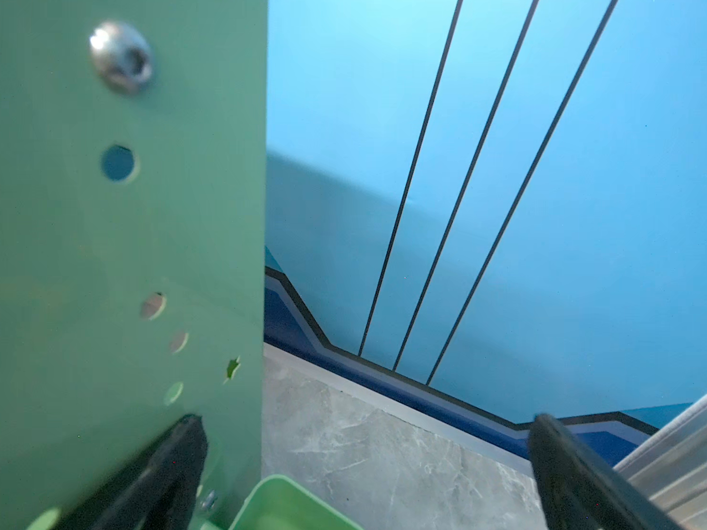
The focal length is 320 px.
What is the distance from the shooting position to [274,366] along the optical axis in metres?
0.329

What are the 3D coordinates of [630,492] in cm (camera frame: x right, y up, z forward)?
(5.7, -4.3, 6.5)

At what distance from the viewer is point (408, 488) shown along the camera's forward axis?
0.880 ft

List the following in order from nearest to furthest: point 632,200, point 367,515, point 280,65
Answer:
point 632,200
point 280,65
point 367,515

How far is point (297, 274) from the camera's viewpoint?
0.308 metres

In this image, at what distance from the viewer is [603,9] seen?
5.76 inches

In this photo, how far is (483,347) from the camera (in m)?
0.278

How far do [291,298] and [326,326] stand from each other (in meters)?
0.045

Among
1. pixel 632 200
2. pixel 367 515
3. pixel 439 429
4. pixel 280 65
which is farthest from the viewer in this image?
pixel 439 429

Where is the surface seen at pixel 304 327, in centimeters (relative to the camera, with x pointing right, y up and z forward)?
(-5.1, -6.0, 34.3)

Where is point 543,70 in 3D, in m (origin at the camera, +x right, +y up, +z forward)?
(0.105, 0.101, 0.167)

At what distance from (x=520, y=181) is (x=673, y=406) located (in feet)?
0.703

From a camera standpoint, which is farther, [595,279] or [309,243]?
[309,243]

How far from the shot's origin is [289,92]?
22.2cm

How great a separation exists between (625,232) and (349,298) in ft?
0.694

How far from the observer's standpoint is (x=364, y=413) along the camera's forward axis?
1.014 ft

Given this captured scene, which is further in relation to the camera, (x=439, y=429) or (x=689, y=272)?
(x=439, y=429)

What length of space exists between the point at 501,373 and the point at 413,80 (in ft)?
0.784

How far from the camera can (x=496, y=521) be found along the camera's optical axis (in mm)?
261

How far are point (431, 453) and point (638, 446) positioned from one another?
179 mm

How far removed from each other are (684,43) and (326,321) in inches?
12.03

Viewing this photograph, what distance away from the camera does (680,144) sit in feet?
0.531

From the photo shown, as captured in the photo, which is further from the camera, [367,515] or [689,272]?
[367,515]
